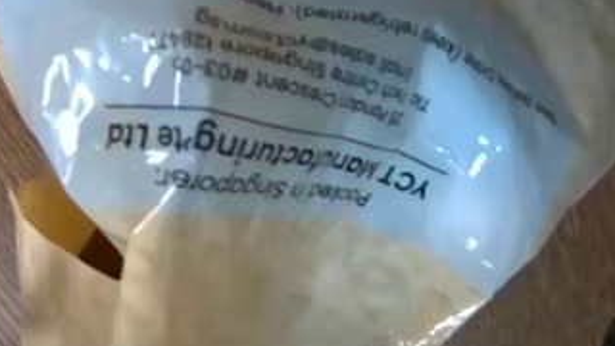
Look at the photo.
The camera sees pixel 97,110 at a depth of 6 cm.
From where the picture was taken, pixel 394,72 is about 7 cm away.
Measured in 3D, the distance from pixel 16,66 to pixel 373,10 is 4 cm.
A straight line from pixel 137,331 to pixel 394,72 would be 4 cm long.
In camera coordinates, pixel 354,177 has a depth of 7 cm.
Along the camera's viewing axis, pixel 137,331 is 7 cm out.
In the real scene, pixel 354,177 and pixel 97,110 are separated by 3 cm, point to point.
